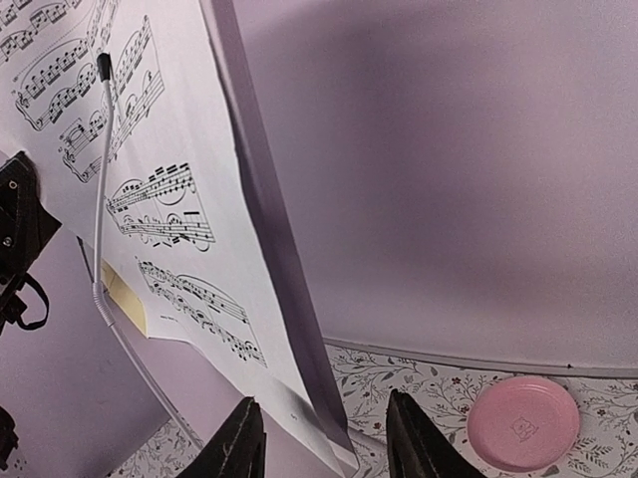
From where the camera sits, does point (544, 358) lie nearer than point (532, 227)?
No.
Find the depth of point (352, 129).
Approximately 568 mm.
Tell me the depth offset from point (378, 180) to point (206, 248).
Approximately -488 mm.
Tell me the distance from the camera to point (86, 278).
Approximately 668 mm.
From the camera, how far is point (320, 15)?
Approximately 491 mm.
